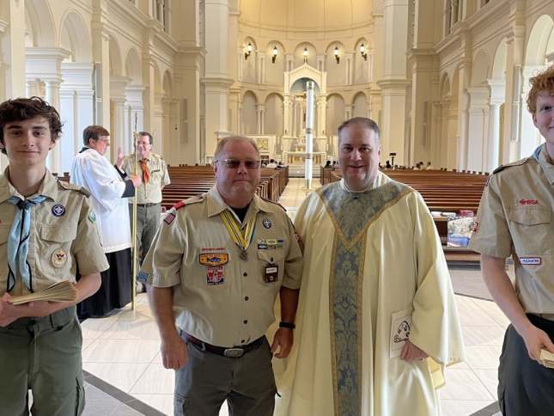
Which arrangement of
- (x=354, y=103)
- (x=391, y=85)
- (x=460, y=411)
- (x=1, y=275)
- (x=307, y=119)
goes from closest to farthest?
(x=1, y=275) < (x=460, y=411) < (x=307, y=119) < (x=391, y=85) < (x=354, y=103)

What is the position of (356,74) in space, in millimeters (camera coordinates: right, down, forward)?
(4909, -8198, 34450)

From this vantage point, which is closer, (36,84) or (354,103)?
(36,84)

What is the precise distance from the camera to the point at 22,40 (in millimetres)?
10231

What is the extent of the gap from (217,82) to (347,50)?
10.8 metres

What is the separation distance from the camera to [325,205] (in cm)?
259

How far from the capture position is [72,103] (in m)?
14.2

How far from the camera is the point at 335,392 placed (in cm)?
249

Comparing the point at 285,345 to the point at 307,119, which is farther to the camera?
the point at 307,119

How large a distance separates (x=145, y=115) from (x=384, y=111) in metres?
12.9

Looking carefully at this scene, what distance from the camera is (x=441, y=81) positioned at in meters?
23.1

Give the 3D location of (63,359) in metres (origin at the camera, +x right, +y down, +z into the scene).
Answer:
(-0.84, 0.60, 2.24)

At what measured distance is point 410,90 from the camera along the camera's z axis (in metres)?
27.5

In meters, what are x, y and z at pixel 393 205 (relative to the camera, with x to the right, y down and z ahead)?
(0.52, -0.01, 2.47)

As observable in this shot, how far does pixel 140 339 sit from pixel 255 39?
32038 mm

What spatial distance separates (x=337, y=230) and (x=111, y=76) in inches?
613

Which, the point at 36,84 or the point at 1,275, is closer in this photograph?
the point at 1,275

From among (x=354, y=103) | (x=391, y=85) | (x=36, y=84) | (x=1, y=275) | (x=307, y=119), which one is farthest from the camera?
(x=354, y=103)

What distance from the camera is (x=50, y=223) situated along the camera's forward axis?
88.5 inches

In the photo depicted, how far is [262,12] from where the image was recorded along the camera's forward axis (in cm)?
3527

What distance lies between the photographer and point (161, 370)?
4.26 m

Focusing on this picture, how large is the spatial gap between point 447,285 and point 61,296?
1.54 m

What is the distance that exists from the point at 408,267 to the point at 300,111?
29.5m
